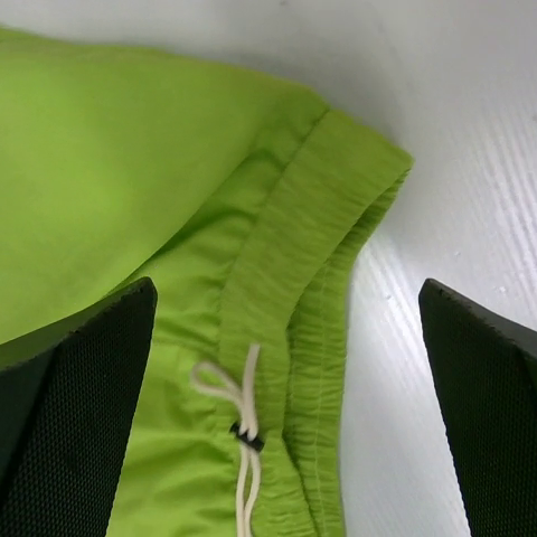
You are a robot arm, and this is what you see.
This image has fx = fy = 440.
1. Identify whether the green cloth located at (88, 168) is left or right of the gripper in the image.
Left.
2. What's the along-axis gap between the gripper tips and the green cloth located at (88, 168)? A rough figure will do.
5 in.
